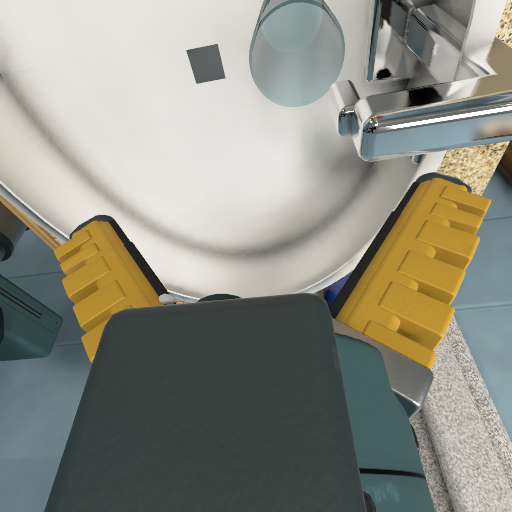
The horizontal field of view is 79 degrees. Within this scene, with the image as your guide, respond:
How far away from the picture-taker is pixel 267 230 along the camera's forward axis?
56.4 cm

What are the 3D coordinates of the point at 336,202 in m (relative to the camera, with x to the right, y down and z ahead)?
(0.133, -0.088, 0.513)

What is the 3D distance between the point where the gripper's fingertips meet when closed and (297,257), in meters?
0.442

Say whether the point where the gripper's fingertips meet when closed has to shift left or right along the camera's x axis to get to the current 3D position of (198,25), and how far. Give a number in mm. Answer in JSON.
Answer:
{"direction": "left", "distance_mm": 61}

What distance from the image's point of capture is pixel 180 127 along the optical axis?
1.332 ft

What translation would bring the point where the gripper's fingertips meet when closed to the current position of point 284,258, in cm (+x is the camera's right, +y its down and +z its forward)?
(5.1, 1.9, 45.3)

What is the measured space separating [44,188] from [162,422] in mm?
450

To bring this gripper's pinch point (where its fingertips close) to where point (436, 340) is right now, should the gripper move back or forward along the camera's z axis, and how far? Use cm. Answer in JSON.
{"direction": "back", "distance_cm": 5.5}

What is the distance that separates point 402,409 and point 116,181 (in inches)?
19.51

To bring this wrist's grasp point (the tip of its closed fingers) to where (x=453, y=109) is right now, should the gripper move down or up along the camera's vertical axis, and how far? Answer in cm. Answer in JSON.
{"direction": "up", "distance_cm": 7.8}

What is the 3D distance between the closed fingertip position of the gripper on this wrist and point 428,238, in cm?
6.3

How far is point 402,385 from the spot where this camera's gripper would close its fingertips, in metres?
0.082

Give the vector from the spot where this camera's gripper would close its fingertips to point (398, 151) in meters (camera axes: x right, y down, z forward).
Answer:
(0.096, -0.058, 0.084)

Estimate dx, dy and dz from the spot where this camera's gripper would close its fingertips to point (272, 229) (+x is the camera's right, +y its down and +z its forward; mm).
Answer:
(28, -34, 432)

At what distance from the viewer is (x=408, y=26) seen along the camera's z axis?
0.316 metres

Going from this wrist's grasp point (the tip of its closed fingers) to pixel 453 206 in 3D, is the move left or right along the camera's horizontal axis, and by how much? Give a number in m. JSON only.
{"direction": "right", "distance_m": 0.060}

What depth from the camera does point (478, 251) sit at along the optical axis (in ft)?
3.071

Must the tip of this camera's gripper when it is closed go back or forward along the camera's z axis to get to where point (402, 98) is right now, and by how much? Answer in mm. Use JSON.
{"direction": "forward", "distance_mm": 76}

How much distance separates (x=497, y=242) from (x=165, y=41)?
3.441 ft

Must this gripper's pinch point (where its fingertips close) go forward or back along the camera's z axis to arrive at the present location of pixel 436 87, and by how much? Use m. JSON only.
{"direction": "forward", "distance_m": 0.078}
